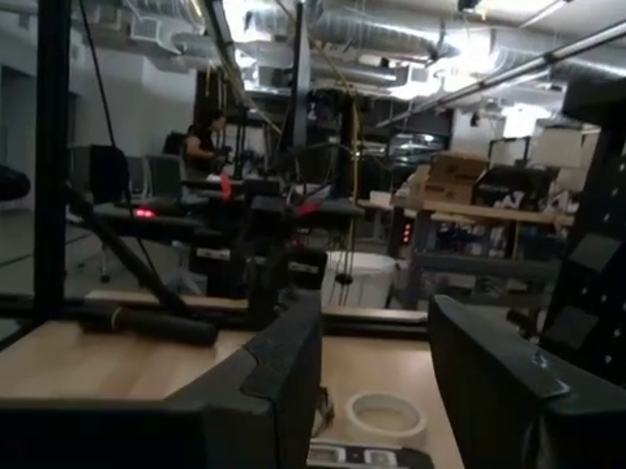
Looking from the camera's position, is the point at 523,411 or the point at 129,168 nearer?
the point at 523,411

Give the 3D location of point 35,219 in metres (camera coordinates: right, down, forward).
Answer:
(-0.443, -0.024, 0.699)

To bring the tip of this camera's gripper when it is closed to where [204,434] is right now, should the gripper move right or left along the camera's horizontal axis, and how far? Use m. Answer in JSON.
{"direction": "left", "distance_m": 0.025}

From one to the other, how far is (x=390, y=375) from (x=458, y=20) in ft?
15.278

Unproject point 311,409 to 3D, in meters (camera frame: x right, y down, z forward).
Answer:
(0.000, 0.037, 0.089)

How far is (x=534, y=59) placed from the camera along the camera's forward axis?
168.09 inches

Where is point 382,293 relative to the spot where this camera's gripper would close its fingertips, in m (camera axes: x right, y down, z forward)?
(0.401, 0.332, 2.403)

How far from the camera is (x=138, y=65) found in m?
5.177

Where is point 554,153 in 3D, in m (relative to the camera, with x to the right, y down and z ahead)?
(1.400, -0.472, 2.388)

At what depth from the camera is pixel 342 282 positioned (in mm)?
1484

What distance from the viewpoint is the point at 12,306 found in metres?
0.722

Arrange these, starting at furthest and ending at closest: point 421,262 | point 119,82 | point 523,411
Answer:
point 119,82 > point 421,262 > point 523,411

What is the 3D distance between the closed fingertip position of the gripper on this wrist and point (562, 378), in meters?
0.051

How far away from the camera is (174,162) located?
3289 millimetres

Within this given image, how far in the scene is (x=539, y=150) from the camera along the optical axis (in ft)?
8.030

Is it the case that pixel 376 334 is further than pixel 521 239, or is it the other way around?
pixel 521 239

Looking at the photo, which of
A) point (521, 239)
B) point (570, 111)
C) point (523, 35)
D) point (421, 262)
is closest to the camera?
point (570, 111)

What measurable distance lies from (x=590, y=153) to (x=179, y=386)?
2519mm

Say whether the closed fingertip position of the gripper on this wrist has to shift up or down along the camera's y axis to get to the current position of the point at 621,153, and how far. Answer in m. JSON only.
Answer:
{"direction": "up", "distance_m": 0.119}

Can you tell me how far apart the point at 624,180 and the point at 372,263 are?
2011 millimetres

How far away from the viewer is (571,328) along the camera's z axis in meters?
0.511

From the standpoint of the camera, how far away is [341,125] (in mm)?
1474

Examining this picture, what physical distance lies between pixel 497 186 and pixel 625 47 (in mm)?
3555

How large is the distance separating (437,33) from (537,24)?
1043 millimetres

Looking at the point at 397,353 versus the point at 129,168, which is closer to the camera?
the point at 397,353

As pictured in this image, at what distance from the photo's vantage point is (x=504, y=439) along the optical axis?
0.218 ft
